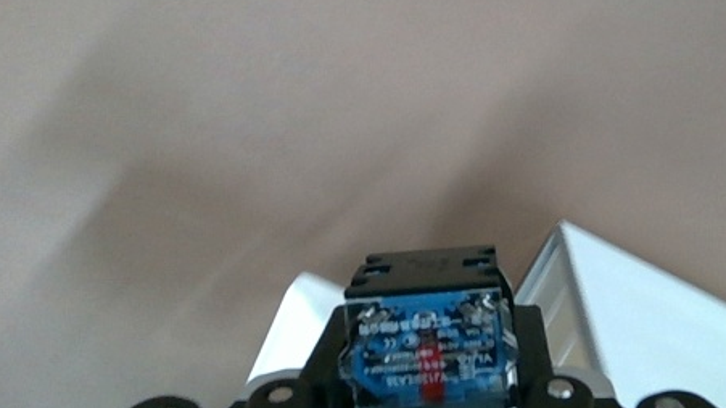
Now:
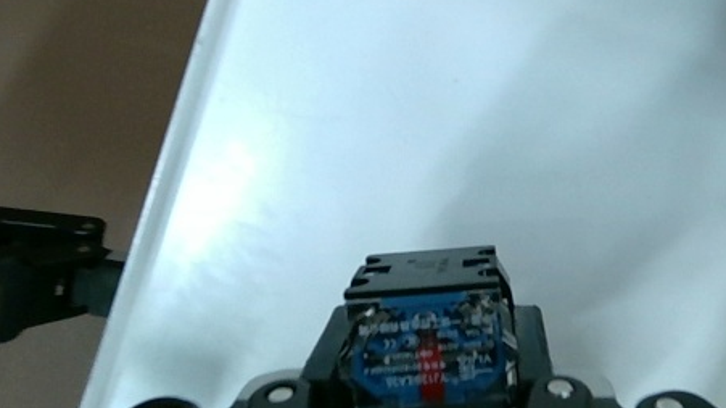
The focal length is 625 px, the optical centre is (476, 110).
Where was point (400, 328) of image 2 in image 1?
moved
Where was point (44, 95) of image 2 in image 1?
[97, 244]
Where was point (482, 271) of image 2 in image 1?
on the gripper
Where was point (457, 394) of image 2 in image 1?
moved
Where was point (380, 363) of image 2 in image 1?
moved
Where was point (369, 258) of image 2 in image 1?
on the gripper
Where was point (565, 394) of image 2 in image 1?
on the gripper
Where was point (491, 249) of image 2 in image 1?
on the gripper
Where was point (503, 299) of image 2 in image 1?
on the gripper
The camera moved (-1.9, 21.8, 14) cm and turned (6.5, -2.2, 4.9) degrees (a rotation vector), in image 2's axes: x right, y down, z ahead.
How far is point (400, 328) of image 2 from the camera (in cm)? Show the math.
In image 1: it moved, so can't triangulate
Estimated depth ≈ 13.3 cm
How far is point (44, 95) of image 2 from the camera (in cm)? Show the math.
In image 1: (97, 244)
Lens distortion: small
With the camera's turn undone = (97, 244) rotated by (-6.5, 2.2, -4.9) degrees = (133, 348)
Parallax in y = 348 - 95 = 253 px
Pixels from centre = 348 - 110 = 238 px
Depth = (focal length * move down - pixels from centre * move ahead) / parallax = (625 * 21.8 - 238 * 14) / 253 = (13625 - 3332) / 253 = 10293 / 253 = 40.7 cm
